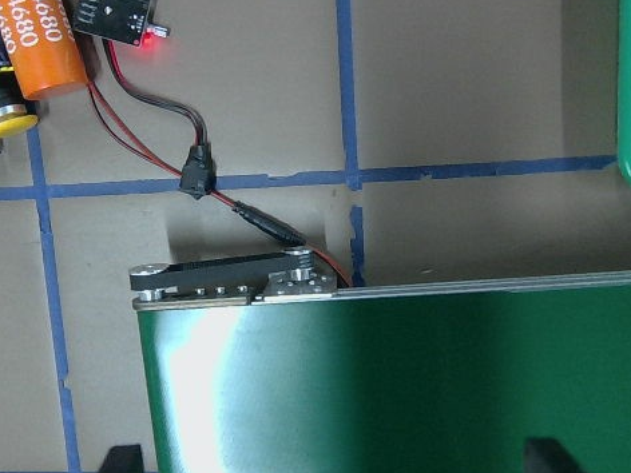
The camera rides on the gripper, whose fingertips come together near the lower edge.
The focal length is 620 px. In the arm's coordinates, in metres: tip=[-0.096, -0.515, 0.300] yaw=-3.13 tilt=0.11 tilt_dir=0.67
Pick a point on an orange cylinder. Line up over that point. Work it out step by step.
Orange cylinder: pixel (26, 0)
Going straight down, the gripper lands at: (334, 237)
Gap right in the picture ≈ -0.210 m
Gap up in the picture ≈ 0.169 m
Picture right, in the arm's axes = (cos(yaw), sin(yaw)) = (cos(-3.13), sin(-3.13)) = (-1.000, -0.012)
Picture up, in the arm's axes = (-sin(yaw), cos(yaw)) = (0.012, -1.000)
Move = gap right · picture right + gap up · picture up = -0.210 · (-1.000, -0.012) + 0.169 · (0.012, -1.000) = (0.212, -0.166) m
Goal = tip + move = (-0.096, -0.515) + (0.212, -0.166) = (0.116, -0.681) m
Distance to move = √(0.212² + (-0.166)²) = 0.269 m
Already lined up (within 0.02 m)? 0.269 ≥ 0.02, so no
